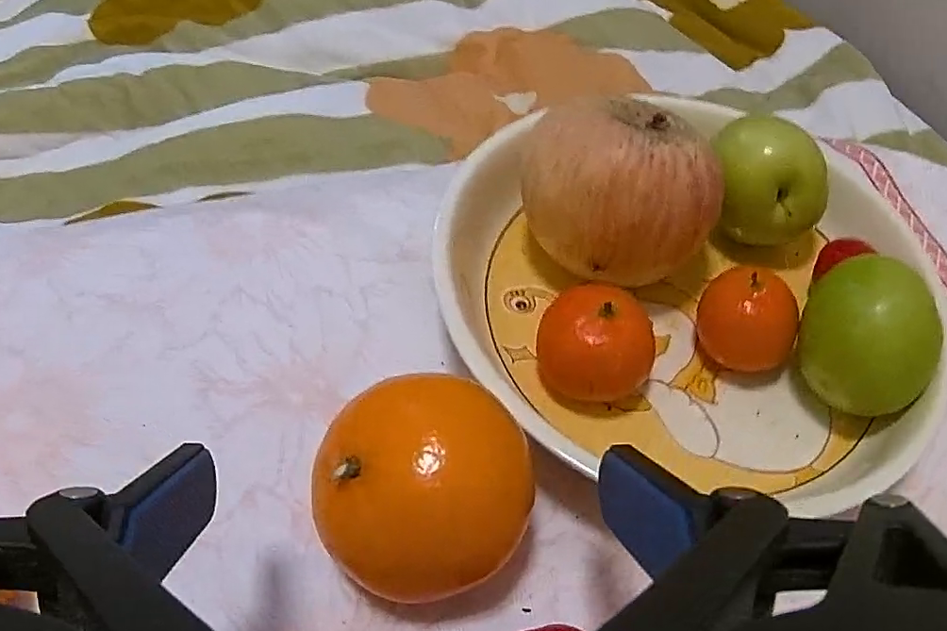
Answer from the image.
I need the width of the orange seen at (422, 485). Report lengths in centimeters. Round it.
~6 cm.
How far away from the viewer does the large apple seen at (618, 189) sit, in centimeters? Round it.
~21 cm.
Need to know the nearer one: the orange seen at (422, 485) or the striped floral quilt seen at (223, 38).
The orange.
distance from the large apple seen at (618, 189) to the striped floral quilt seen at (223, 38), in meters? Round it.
~0.64 m.
